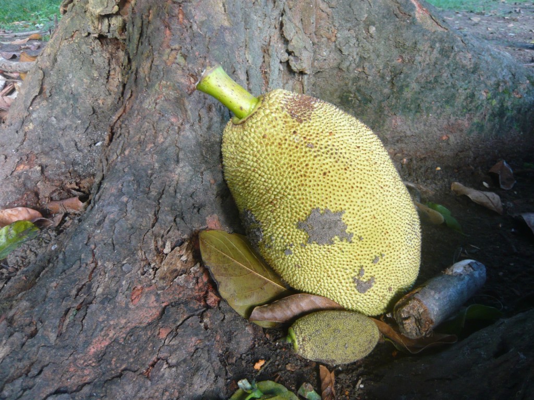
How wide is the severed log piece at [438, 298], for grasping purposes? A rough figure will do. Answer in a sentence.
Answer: The estimated width of the severed log piece at [438, 298] is 6 cm.
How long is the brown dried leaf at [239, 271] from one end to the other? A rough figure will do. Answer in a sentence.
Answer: The span of the brown dried leaf at [239, 271] along its longest direction is 16 cm.
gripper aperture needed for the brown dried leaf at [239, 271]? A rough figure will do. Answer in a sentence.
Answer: A grasp on the brown dried leaf at [239, 271] requires a jaw opening of about 8 cm.
